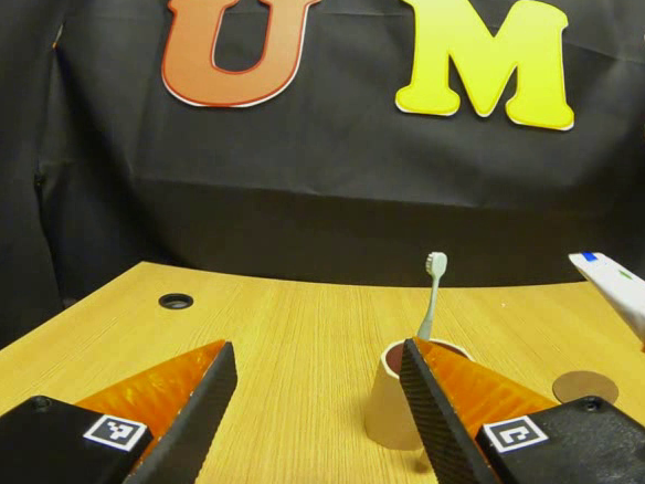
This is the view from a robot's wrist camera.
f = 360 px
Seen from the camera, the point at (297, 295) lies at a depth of 522 mm.
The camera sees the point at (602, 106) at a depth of 465 mm.
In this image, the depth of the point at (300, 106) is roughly 522 mm.
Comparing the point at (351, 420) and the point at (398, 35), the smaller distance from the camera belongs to the point at (351, 420).
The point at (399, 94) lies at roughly 507 mm from the camera.
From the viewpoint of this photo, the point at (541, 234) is 554 mm away.
